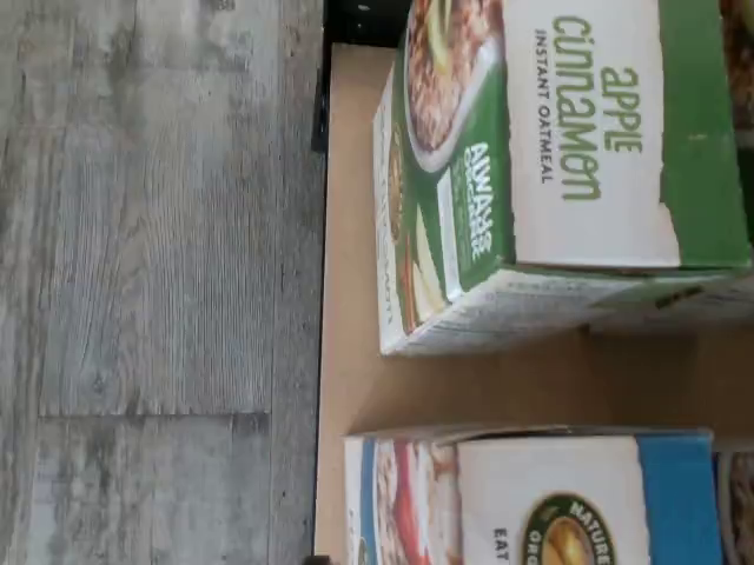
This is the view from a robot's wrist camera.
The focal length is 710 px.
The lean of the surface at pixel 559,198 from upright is 87°.
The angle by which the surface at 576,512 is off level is 3°.
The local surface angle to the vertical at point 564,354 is 90°.
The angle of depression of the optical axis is 76°.
